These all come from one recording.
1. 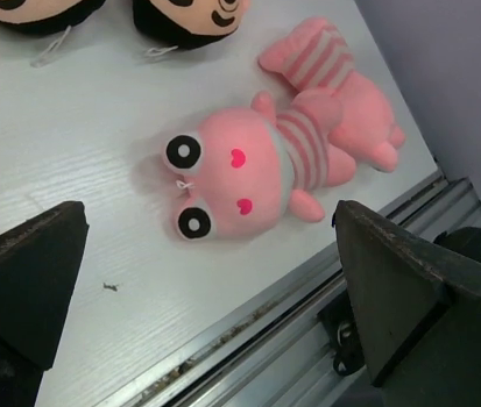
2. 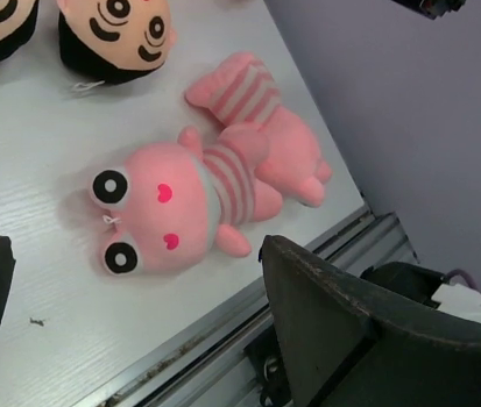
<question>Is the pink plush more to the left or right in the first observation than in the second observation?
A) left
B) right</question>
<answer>B</answer>
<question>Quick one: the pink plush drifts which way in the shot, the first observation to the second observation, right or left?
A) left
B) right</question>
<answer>A</answer>
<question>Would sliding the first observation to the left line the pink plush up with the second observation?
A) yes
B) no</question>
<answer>A</answer>
